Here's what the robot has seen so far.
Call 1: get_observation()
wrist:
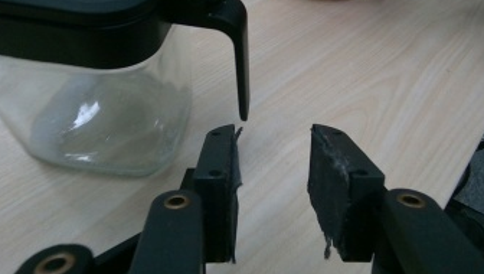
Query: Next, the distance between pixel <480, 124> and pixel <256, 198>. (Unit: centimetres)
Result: 15.8
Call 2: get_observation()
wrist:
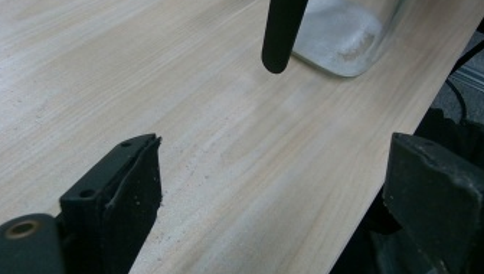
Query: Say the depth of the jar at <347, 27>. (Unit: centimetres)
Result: 16.4
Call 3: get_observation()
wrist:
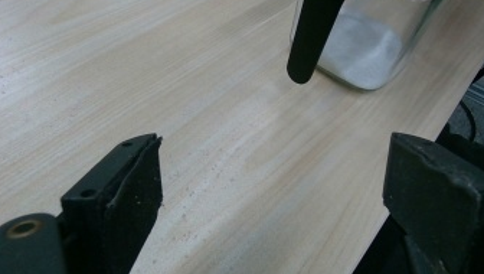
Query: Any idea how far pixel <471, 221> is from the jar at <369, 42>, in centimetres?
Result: 12.5
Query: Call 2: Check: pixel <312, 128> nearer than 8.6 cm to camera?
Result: No
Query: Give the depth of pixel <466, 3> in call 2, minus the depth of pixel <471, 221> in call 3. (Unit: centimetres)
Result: 17.7
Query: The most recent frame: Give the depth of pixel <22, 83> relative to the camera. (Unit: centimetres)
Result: 18.2
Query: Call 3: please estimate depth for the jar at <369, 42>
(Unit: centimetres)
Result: 16.8
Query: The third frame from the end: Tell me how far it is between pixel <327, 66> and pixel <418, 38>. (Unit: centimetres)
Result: 9.9
